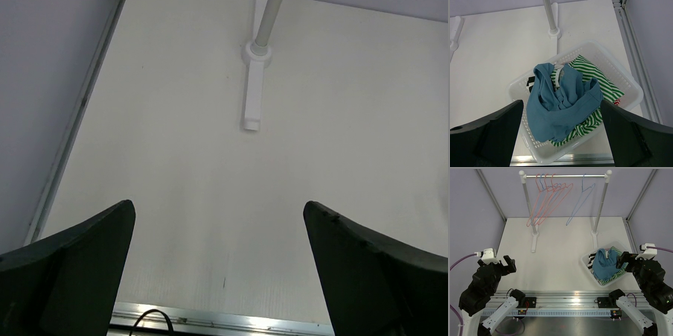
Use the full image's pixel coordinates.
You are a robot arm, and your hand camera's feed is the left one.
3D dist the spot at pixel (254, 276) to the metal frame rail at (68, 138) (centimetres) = 39.4
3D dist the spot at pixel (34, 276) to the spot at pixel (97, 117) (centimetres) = 50.1
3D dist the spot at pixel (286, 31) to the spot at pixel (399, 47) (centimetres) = 26.8
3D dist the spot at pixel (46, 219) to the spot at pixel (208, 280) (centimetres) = 26.6
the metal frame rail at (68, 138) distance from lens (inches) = 20.2
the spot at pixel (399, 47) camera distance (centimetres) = 66.4
